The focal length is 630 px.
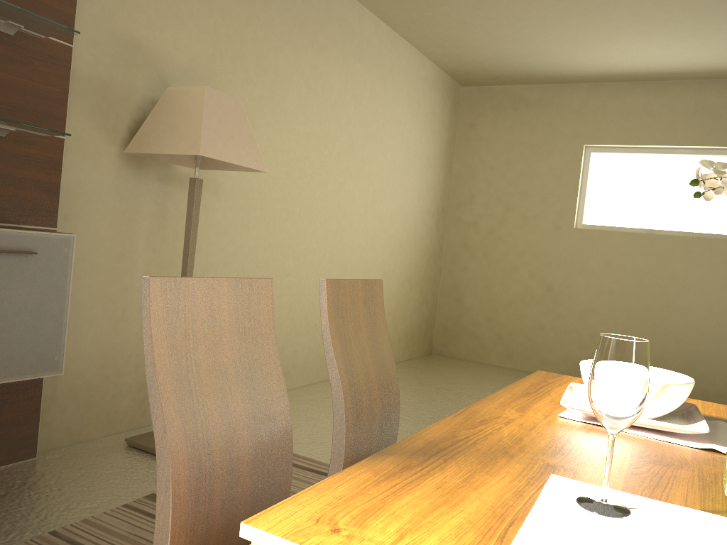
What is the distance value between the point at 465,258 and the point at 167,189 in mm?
4132

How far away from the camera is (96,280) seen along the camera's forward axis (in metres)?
3.07

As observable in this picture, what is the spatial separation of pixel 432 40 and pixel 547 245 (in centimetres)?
237

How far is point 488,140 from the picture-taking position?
22.3 feet

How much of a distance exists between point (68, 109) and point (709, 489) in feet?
9.33

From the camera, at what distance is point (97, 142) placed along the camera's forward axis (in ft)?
9.81

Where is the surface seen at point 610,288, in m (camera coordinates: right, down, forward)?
(2.42, 0.16, 6.19)

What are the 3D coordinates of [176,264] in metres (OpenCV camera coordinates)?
(-1.05, -0.05, 3.52)

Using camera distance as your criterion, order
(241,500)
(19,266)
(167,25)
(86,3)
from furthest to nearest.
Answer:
(167,25) > (86,3) > (19,266) > (241,500)

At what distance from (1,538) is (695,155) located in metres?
6.15

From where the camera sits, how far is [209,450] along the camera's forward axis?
1.14 meters

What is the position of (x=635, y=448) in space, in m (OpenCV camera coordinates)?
(0.50, 0.33, 1.17)

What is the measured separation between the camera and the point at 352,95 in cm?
495

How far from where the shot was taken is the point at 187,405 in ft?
3.66

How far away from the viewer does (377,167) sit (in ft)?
17.9

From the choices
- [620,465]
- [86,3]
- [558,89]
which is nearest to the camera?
[620,465]

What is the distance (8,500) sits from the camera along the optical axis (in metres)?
2.41

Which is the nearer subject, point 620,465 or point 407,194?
point 620,465

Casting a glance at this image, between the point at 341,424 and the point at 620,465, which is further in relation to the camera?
the point at 341,424

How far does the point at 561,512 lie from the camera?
2.67 feet

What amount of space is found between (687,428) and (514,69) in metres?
5.49

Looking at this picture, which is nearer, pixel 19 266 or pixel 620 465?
pixel 620 465

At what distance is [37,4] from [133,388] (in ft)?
6.18
